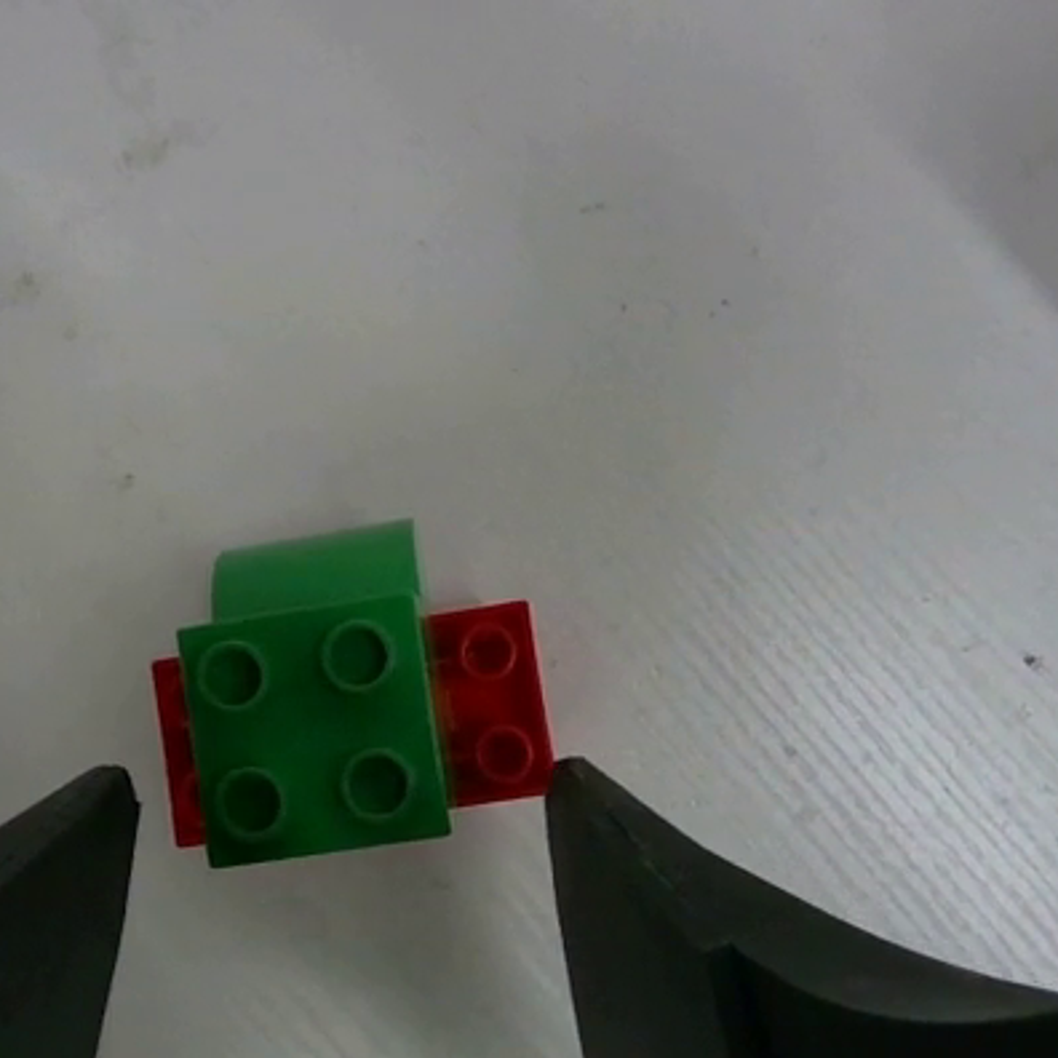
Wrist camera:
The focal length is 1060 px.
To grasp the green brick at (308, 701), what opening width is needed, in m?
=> 0.030 m.
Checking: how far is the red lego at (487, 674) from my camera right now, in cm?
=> 16.6 cm.
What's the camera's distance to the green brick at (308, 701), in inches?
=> 5.2 in.
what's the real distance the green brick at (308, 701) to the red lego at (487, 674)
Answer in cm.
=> 4.3 cm.
